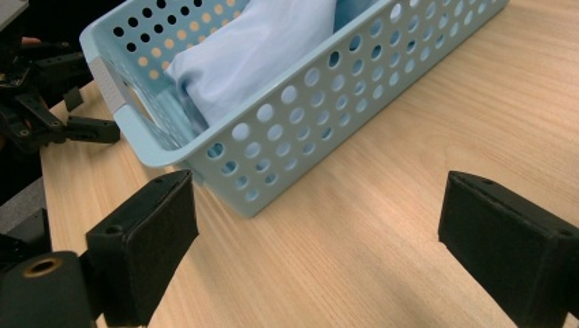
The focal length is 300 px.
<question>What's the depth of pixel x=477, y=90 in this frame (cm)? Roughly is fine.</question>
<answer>20 cm</answer>
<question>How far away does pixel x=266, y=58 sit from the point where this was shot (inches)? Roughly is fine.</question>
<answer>7 in</answer>
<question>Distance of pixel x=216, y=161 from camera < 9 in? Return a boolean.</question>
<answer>true</answer>
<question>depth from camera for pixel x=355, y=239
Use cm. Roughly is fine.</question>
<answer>17 cm</answer>
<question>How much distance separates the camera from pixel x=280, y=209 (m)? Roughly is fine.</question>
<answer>0.19 m</answer>
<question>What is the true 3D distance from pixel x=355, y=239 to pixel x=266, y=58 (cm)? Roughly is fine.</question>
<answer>12 cm</answer>
